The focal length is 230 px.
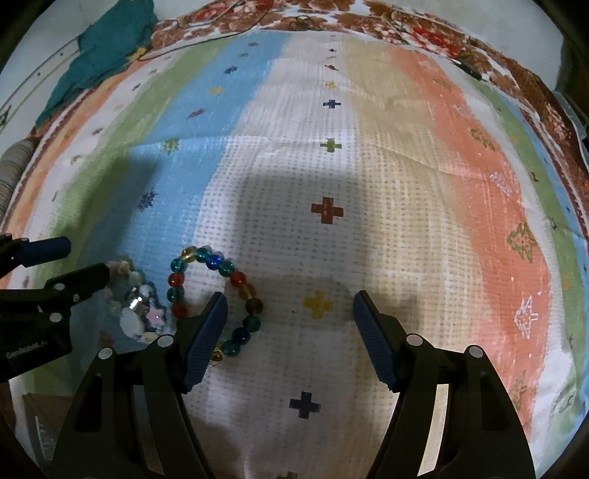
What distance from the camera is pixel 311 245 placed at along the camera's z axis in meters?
0.133

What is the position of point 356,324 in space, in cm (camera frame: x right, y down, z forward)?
(3.2, 4.3, 10.8)

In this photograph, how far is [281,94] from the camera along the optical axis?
0.202 metres

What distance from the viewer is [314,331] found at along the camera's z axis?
11.3cm

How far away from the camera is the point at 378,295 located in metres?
0.120

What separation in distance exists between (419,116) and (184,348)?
27.4 centimetres

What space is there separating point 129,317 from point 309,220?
136mm

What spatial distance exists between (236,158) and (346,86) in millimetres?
161

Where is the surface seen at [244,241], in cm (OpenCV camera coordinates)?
(-3.0, 0.0, 13.5)

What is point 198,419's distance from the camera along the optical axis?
3.64 inches

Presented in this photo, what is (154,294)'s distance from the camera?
0.408ft

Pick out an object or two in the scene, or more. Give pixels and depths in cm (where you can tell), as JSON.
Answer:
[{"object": "striped woven cloth", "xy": [368, 184], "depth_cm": 14.8}, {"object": "multicoloured glass-bead bracelet", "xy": [238, 279]}]

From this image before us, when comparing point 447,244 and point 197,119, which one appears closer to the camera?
point 447,244

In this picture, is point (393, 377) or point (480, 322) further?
point (480, 322)

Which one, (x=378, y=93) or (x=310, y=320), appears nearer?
(x=310, y=320)

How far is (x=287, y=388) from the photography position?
101 mm

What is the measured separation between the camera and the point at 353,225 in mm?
136

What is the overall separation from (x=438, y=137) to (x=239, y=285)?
0.730 ft
